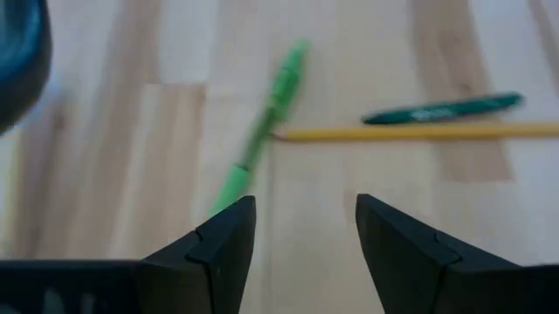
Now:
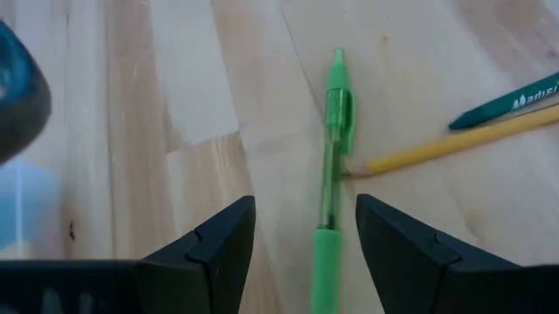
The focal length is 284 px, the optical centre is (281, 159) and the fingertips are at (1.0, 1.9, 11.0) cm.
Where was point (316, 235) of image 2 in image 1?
[231, 168]
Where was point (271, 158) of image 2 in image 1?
[223, 109]
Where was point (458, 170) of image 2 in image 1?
[360, 155]
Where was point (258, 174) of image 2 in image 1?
[209, 119]
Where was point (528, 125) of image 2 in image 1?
[426, 134]
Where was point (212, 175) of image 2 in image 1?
[174, 111]
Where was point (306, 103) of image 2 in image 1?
[265, 72]
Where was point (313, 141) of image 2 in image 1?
[259, 103]
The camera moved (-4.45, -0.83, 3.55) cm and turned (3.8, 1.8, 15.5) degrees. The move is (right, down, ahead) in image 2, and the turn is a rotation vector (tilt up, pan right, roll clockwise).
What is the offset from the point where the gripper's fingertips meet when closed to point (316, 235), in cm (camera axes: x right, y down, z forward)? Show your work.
Match in image 1: (231, 168)
Lens distortion: small
With the camera's turn undone = (231, 168) rotated by (-3.8, -1.8, -15.5) degrees = (228, 201)
Parallax in x = 228 - 316 = -88 px
Pixels from centre = 228 - 281 = -53 px
Depth = (focal length * move right - pixels from centre * move ahead) / parallax = (284 * (-4.45) - (-53) * 3.55) / (-88) = (-1263.8 - (-188.15)) / (-88) = -1075.65 / (-88) = 12.2 cm
Right of the camera = (x - centre x) * depth / focal length = (316 - 281) * 12.2 / 284 = 1.5 cm
Down from the camera = (y - centre y) * depth / focal length = (235 - 159) * 12.2 / 284 = 3.3 cm
Offset = (right, down, depth) - fingertips = (1.5, 3.3, 12.2) - (1.0, 1.9, 11.0) = (0.5, 1.4, 1.2) cm
Would closing now pinch that exact spot? maybe
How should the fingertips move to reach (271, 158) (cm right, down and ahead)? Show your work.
Match in image 1: (223, 109)
Lens distortion: small
With the camera's turn undone = (223, 109) rotated by (-3.8, -1.8, -15.5) degrees = (205, 146)
Parallax in x = 205 - 271 = -66 px
Pixels from centre = 205 - 281 = -76 px
Depth = (focal length * move right - pixels from centre * move ahead) / parallax = (284 * (-4.45) - (-76) * 3.55) / (-66) = (-1263.8 - (-269.8)) / (-66) = -994 / (-66) = 15.1 cm
Right of the camera = (x - centre x) * depth / focal length = (271 - 281) * 15.1 / 284 = -0.5 cm
Down from the camera = (y - centre y) * depth / focal length = (158 - 159) * 15.1 / 284 = -0.1 cm
Offset = (right, down, depth) - fingertips = (-0.5, -0.1, 15.1) - (1.0, 1.9, 11.0) = (-1.5, -2.0, 4.1) cm
Would closing now pinch that exact spot? no
